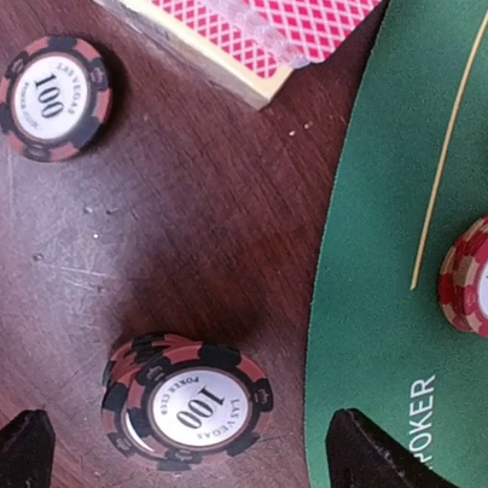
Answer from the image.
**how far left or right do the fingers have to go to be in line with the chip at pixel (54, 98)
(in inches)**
Left: 1.6 in

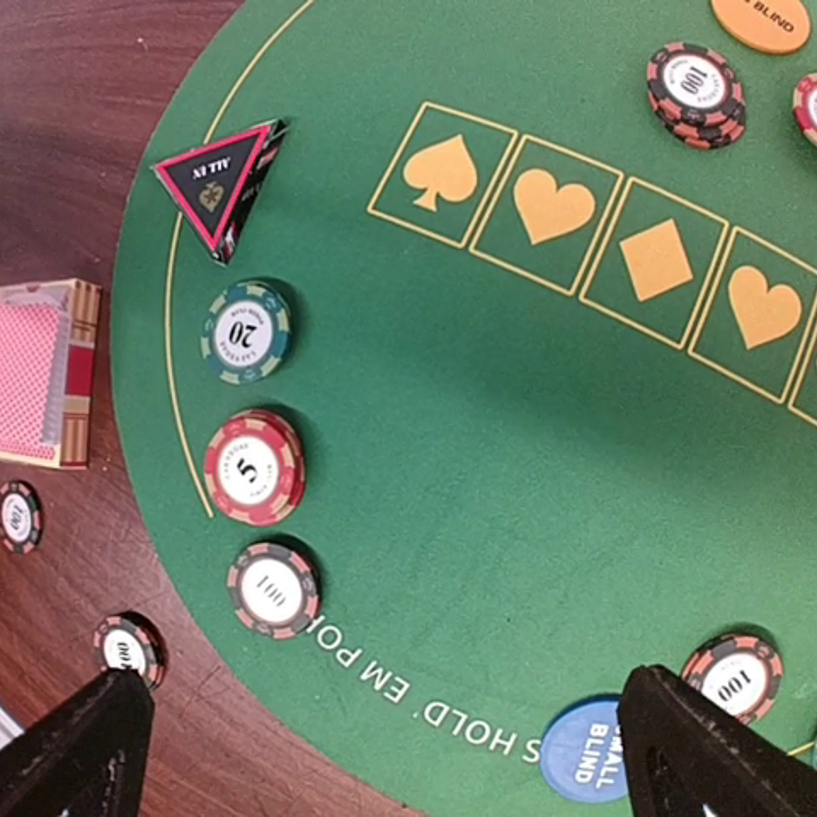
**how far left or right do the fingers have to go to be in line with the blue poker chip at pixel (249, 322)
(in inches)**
Left: 2.1 in

